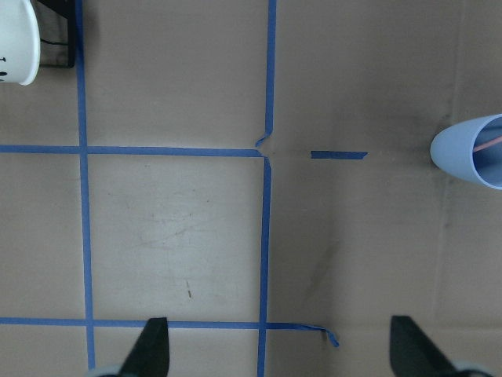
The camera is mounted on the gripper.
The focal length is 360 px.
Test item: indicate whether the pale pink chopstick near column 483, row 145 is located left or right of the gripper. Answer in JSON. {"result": "right"}
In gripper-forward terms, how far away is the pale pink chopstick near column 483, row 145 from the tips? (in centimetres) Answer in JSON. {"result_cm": 27.0}
